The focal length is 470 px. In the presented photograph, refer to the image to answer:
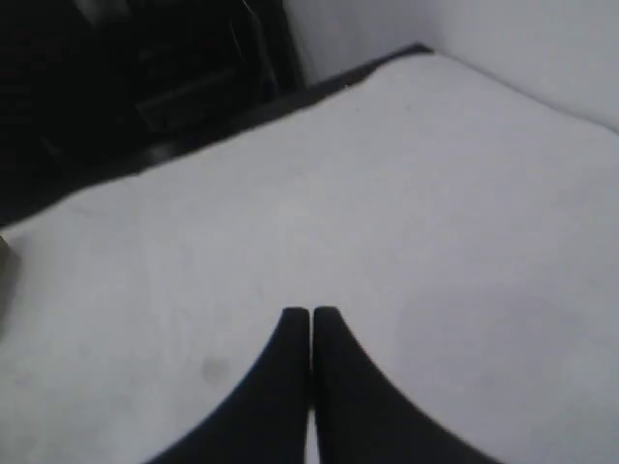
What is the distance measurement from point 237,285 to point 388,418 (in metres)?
0.294

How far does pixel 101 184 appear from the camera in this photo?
0.536m

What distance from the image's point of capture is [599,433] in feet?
0.725

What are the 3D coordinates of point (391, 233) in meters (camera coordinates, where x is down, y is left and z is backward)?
(0.018, -0.062, -0.360)

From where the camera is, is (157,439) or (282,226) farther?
(282,226)

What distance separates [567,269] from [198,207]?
1.020 ft

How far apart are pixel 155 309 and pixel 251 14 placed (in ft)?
3.706

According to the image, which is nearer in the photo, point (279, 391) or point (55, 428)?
point (279, 391)

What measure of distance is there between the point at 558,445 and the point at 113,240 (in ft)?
1.246

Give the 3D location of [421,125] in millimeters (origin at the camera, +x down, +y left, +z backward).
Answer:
(-84, -110, -470)

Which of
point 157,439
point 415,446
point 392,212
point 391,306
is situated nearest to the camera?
point 415,446

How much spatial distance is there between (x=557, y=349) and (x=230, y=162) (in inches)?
13.86

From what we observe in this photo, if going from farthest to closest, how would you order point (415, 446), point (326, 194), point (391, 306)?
point (326, 194) → point (391, 306) → point (415, 446)

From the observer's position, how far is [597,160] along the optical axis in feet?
1.207

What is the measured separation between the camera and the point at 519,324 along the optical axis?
0.275m

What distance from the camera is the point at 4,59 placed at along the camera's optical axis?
37.71 inches

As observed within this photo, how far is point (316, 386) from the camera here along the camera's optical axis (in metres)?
0.099

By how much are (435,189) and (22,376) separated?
0.338m

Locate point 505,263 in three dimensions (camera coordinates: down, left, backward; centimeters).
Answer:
(3.5, -12.8, -31.2)

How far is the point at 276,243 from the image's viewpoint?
383 mm

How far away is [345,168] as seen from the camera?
1.453 ft

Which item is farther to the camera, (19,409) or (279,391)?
(19,409)

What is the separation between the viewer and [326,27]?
0.932 metres
